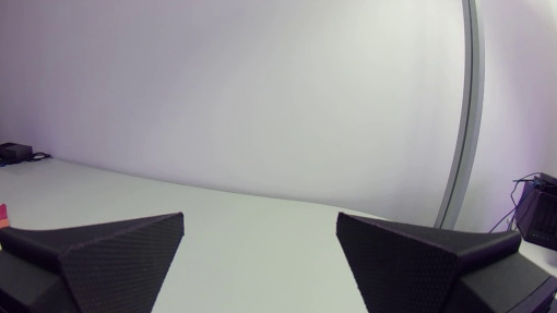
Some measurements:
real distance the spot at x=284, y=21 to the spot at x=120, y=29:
59.0 centimetres
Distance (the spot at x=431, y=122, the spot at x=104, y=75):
121.3 centimetres
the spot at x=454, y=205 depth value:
57.6 centimetres
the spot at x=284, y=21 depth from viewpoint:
69.7 centimetres
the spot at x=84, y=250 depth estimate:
4.2 centimetres
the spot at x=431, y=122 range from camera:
77.5 centimetres
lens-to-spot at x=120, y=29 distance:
68.2 centimetres
